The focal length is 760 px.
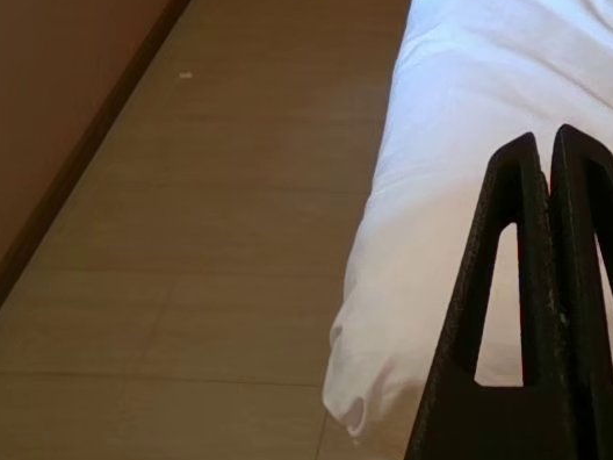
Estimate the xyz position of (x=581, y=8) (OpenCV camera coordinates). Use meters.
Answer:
(0.256, -0.209, 0.655)

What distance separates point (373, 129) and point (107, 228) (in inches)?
20.42

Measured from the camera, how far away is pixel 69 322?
1.31 metres

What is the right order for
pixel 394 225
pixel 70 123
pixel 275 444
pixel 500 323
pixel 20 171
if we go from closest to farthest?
1. pixel 500 323
2. pixel 394 225
3. pixel 275 444
4. pixel 20 171
5. pixel 70 123

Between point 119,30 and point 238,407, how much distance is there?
0.91m

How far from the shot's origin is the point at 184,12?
6.202 ft

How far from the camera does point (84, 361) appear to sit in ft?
4.10

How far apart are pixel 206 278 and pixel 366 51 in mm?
658

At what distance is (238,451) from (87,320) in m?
0.37

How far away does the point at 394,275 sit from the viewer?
1.700 ft

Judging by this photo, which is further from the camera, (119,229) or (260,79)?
(260,79)

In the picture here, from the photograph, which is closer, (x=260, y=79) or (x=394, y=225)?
(x=394, y=225)

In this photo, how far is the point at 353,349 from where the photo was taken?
0.51 m

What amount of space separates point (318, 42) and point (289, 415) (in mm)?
922

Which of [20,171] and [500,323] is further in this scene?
[20,171]

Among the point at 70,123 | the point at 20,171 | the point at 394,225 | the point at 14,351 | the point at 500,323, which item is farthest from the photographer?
the point at 70,123

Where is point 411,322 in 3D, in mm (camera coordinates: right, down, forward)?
(71, 60, 493)

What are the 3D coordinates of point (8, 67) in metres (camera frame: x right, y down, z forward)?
(-0.479, -0.273, 1.361)

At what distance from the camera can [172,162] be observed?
1.52 meters

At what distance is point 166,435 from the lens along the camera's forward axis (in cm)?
113.1

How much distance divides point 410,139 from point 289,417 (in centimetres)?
61.0

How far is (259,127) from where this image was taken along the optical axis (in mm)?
1550

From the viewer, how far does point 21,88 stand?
4.569 ft
